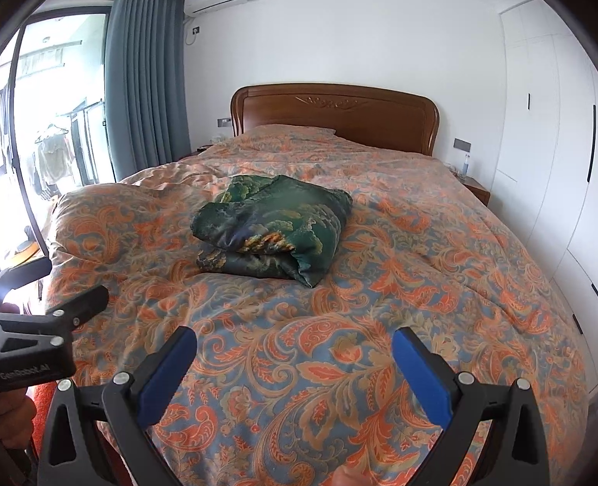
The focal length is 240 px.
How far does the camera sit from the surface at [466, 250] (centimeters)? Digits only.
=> 48.0
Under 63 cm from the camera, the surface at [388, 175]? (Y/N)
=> N
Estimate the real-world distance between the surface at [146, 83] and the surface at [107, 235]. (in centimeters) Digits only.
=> 184.6
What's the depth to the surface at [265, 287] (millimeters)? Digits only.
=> 366
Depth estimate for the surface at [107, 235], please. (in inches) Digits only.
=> 16.6
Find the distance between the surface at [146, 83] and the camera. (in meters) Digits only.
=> 1.343
